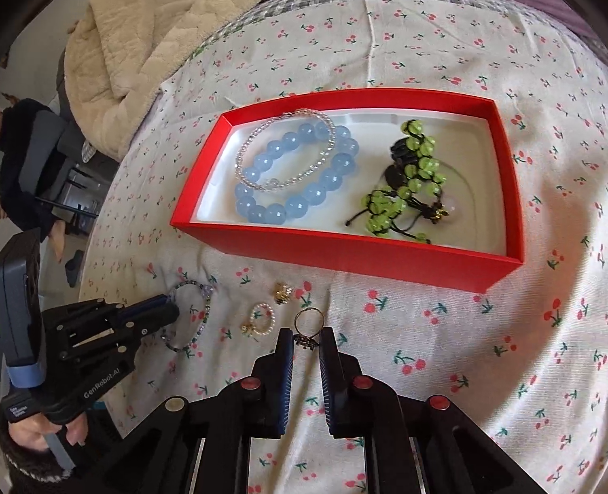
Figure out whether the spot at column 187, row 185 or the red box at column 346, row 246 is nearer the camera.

the red box at column 346, row 246

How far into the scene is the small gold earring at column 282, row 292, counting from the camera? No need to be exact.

16 cm

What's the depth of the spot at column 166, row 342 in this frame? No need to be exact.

18 cm

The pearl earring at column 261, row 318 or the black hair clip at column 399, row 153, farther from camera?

the pearl earring

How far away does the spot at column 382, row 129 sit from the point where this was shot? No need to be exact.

13 cm

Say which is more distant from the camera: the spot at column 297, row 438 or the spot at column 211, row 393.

the spot at column 211, row 393

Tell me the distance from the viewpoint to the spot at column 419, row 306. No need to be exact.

12 cm

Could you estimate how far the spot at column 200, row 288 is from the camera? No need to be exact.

18 cm

